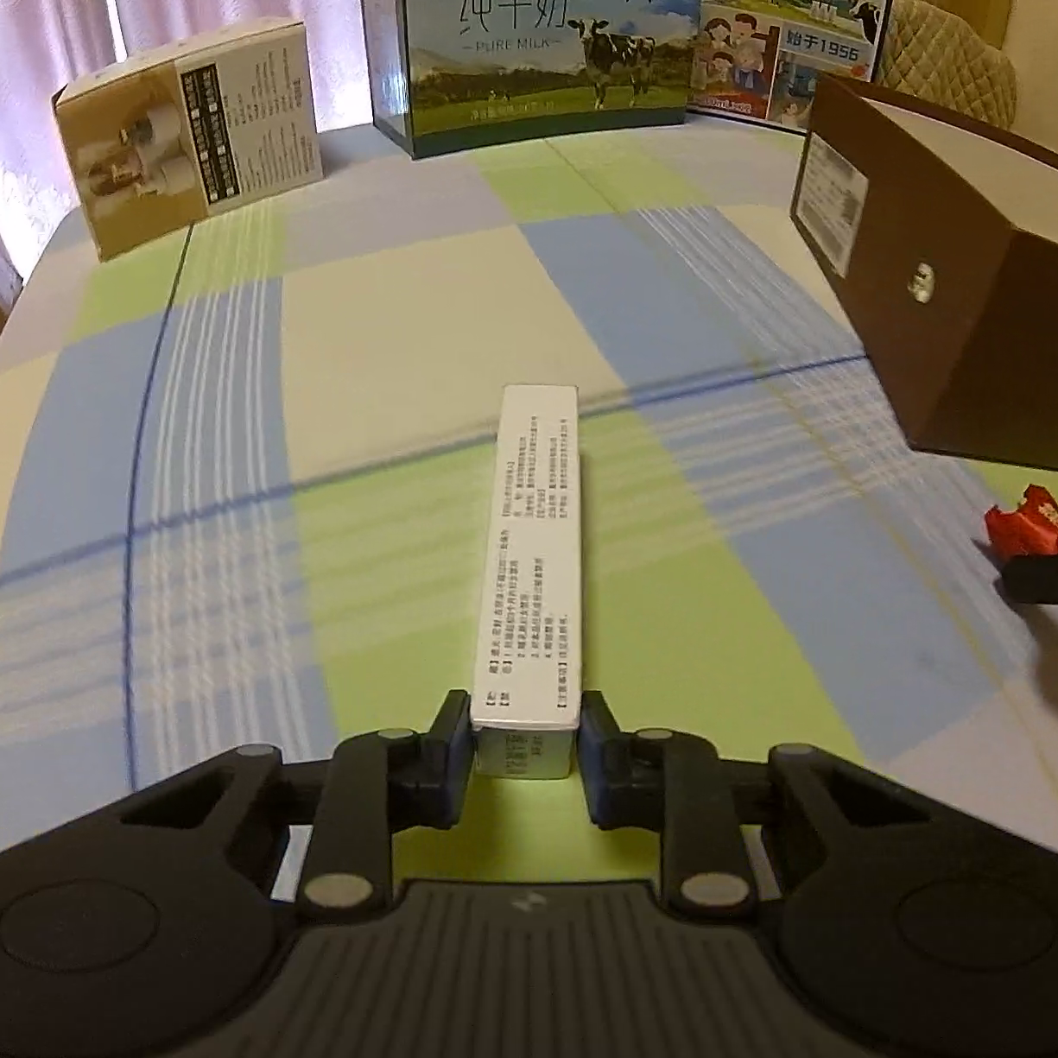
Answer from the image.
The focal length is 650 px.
[INFO] pixel of the milk carton box: (x=546, y=78)
[INFO] beige box (x, y): (x=199, y=146)
[INFO] long white carton position in the image: (x=536, y=536)
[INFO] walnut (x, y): Walnut not found
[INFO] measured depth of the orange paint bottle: Orange paint bottle not found
[INFO] pixel of the brown box: (x=978, y=328)
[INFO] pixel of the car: Not found
